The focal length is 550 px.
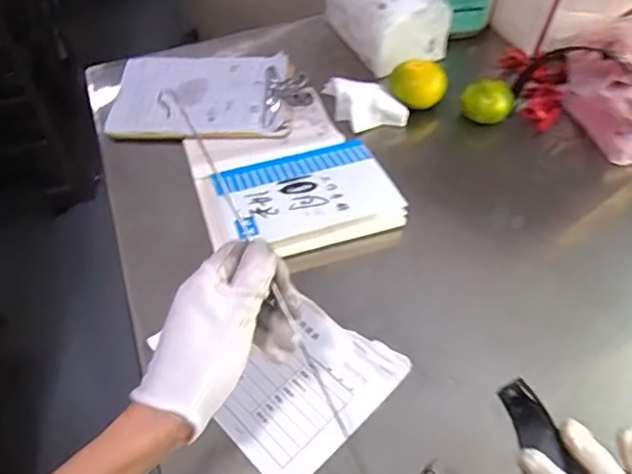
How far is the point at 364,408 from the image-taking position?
0.443m

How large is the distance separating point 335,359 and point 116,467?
21.3 cm

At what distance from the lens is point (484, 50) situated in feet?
2.598

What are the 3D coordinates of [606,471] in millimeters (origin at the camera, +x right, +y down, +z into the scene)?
(156, 127, 310)

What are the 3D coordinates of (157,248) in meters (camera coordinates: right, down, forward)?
(-0.155, 0.011, 0.532)

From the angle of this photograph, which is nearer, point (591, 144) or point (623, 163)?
point (623, 163)

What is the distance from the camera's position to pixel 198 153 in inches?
24.58

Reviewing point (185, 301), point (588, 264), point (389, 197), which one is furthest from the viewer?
point (588, 264)

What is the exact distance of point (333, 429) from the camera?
426 millimetres

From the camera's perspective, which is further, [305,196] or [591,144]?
[591,144]

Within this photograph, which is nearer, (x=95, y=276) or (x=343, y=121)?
(x=343, y=121)

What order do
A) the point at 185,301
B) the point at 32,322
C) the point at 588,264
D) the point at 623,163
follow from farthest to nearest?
the point at 32,322
the point at 588,264
the point at 623,163
the point at 185,301

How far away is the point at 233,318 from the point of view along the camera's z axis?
1.058 ft

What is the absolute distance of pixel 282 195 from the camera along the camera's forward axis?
1.832 feet

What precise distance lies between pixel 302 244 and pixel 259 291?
0.646 feet

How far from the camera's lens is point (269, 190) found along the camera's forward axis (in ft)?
1.851

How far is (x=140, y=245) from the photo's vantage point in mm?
519

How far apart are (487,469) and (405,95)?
1.345 ft

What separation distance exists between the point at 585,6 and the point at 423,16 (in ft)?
0.618

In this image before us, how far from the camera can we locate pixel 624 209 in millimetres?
775

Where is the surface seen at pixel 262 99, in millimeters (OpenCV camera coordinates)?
(-66, -169, 680)

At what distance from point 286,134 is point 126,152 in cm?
18.3

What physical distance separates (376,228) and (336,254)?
4.7cm
